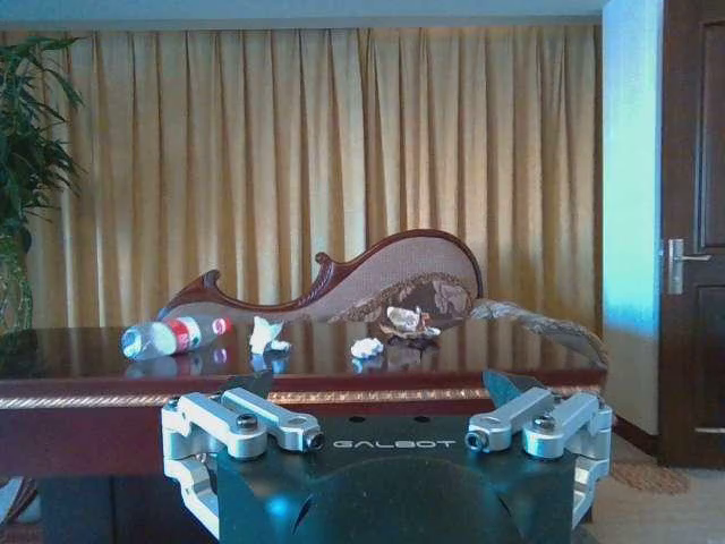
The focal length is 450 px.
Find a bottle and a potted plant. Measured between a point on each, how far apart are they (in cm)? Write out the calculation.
Bottle: at (154, 339), depth ≈ 73.8 cm
Potted plant: at (36, 164), depth ≈ 214.7 cm
Gap in the image plane ≈ 138.9 cm
Depth gap = 214.7 - 73.8 = 140.9 cm
Straight-line distance = sqrt(gap in the image plane^2 + depth gap^2) = sqrt(138.9^2 + 140.9^2) = 197.9 cm
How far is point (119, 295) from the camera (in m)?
2.779
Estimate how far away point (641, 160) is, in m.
2.055
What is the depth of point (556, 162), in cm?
282.2
